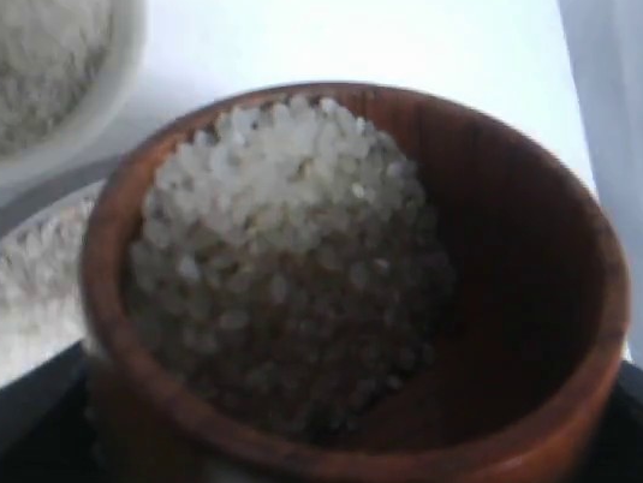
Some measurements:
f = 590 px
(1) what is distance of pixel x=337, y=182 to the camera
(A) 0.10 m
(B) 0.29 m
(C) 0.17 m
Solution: A
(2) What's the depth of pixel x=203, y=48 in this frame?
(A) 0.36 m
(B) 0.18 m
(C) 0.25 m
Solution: C
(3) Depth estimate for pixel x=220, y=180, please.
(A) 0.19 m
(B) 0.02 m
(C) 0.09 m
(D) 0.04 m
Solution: C
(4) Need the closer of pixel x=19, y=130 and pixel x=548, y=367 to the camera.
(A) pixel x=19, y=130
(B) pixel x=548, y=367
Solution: B
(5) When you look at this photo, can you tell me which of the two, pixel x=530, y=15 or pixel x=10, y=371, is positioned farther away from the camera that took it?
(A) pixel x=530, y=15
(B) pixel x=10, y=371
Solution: A
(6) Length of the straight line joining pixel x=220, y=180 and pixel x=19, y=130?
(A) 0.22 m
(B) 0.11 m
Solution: B
